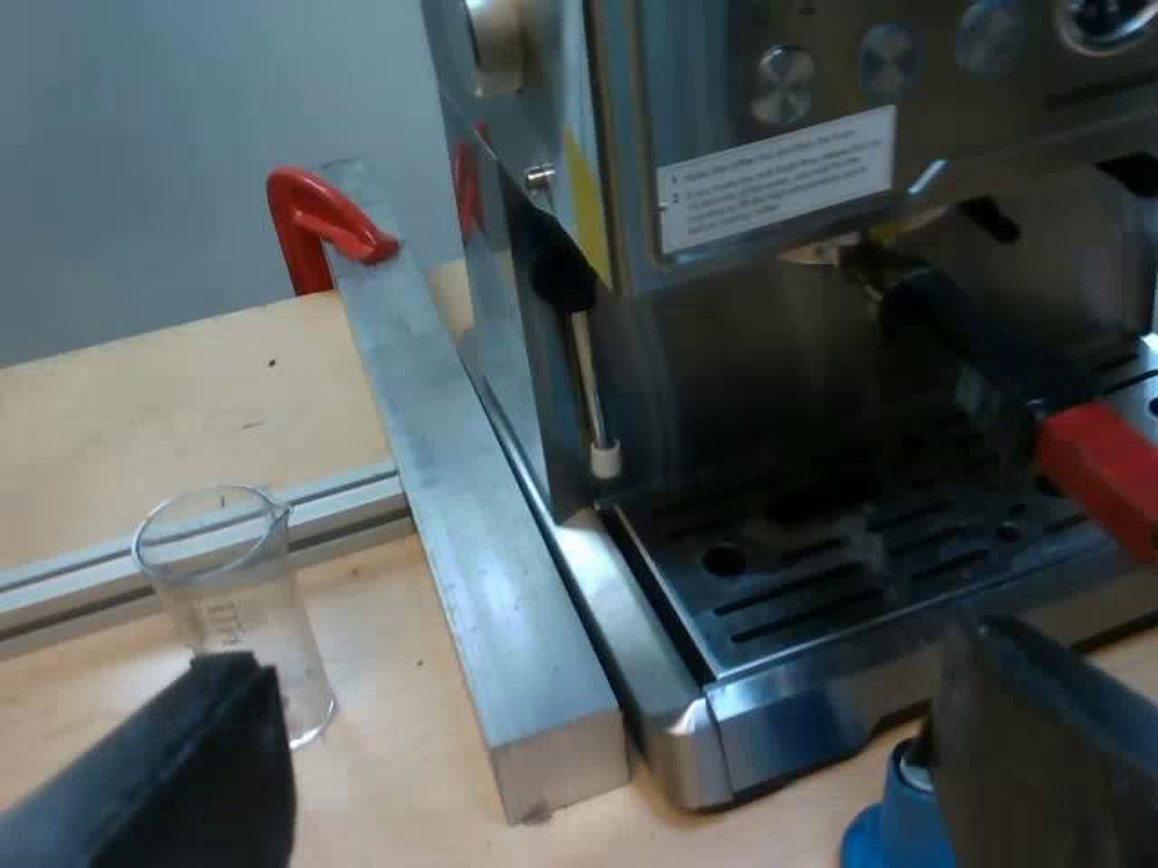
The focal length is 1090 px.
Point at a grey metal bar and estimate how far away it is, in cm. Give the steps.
Pixel: (480, 543)
Edge pixels: (424, 541), (529, 507)
Apparent size = sqrt((529 - 424)**2 + (541 - 507)**2) = 110 px
Physical size ~ 5.0 cm
Depth = focal length * physical size / apparent size = 1090 * 5.0 / 110 = 49.5 cm
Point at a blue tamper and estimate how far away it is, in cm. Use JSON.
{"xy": [891, 829], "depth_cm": 37.3}
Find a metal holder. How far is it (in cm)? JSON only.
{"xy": [865, 264], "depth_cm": 34.9}
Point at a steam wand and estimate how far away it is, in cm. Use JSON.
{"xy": [588, 362], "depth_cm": 44.0}
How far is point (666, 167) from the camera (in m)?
0.285
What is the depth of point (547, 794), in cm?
43.1
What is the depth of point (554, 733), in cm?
41.0
